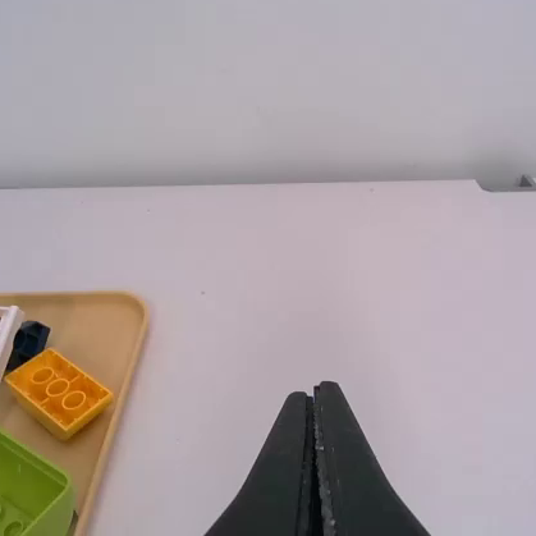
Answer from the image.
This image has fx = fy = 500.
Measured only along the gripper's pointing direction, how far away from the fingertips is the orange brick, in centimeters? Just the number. 15.1
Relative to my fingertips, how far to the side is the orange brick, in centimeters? left 14.7
